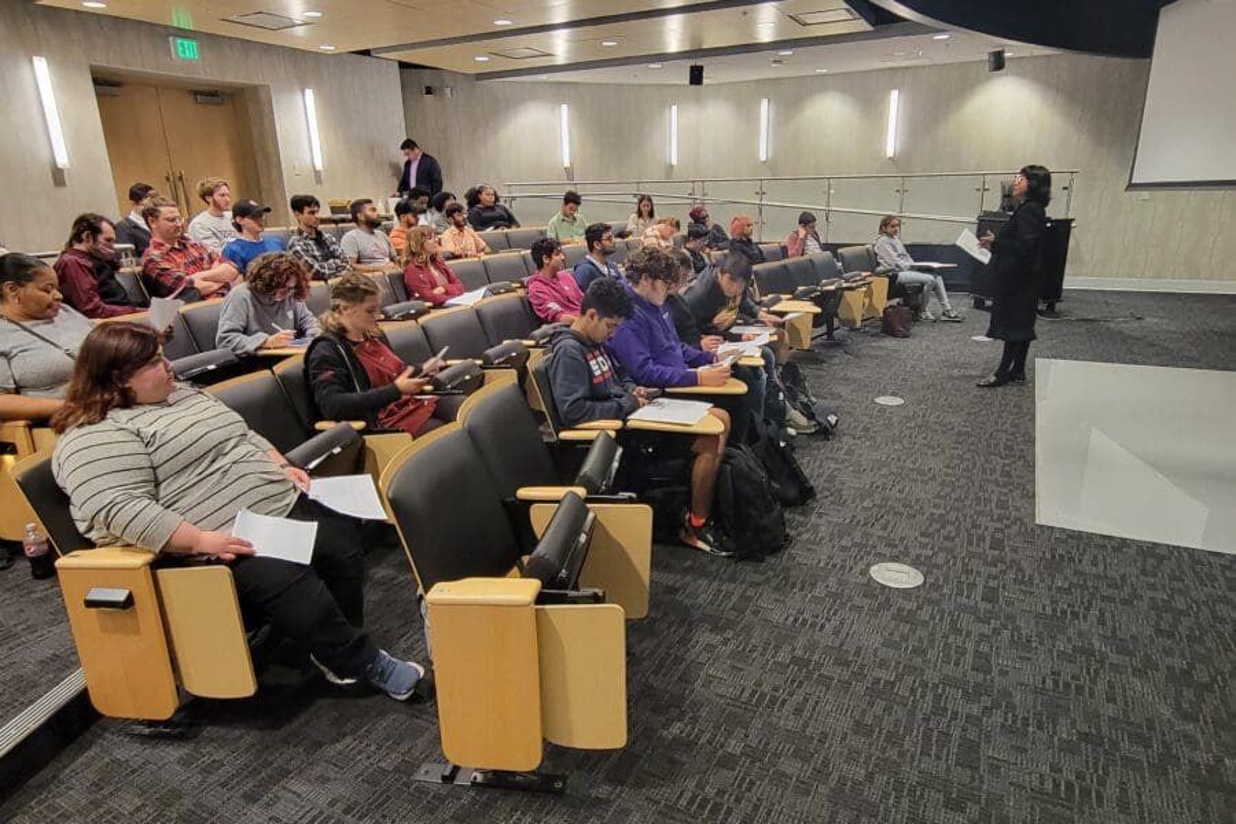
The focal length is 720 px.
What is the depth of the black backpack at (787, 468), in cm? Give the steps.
Endpoints: (755, 419), (801, 506)
Real size: about 45.1 cm
Size in pixels = sqrt((801 - 755)^2 + (506 - 419)^2) = 98 px
Distance = focal length * real size / size in pixels = 720 * 45.1 / 98 = 331.3 cm
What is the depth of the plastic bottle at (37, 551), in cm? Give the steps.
Endpoints: (29, 523), (47, 578)
Real size: about 21.0 cm
Size in pixels = sqrt((47 - 29)^2 + (578 - 523)^2) = 58 px
Distance = focal length * real size / size in pixels = 720 * 21.0 / 58 = 260.7 cm
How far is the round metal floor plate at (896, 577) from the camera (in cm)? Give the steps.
Endpoints: (869, 575), (923, 575)
Real size: about 20.5 cm
Size in pixels = 923 - 869 = 54 px
Distance = focal length * real size / size in pixels = 720 * 20.5 / 54 = 273.3 cm
